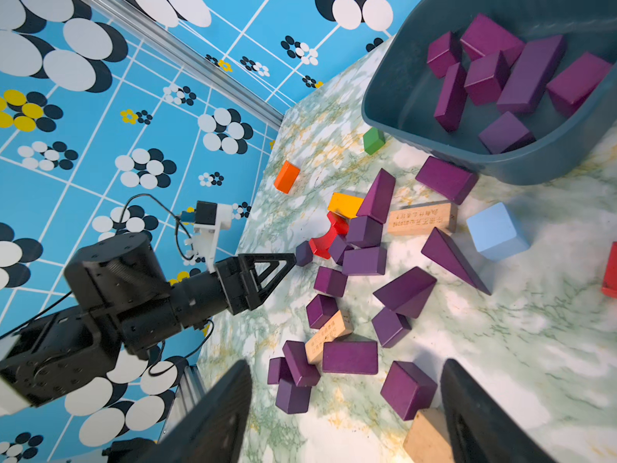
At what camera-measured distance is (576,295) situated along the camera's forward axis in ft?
0.497

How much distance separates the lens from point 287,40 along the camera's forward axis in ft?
1.851

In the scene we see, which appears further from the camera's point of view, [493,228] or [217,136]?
[217,136]

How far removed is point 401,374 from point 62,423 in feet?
2.523

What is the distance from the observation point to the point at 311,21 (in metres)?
0.497

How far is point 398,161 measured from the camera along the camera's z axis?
32.2 centimetres

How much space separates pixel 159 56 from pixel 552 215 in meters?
0.854

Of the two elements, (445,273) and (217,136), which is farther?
(217,136)

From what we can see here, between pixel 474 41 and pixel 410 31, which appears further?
pixel 410 31

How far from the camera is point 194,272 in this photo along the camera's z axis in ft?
2.414

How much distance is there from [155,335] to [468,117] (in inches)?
16.64

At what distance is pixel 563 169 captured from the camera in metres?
0.164

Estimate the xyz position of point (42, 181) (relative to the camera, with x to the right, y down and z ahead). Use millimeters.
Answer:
(-540, -96, 603)

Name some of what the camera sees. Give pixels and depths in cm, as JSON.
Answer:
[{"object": "dark teal-grey plastic storage bin", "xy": [535, 166], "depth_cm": 16.0}]

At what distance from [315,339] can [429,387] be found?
0.152m

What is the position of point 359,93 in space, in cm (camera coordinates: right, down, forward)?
(9.6, -23.4, 45.7)

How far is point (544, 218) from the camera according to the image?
17.8cm

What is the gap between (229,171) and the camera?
0.782m
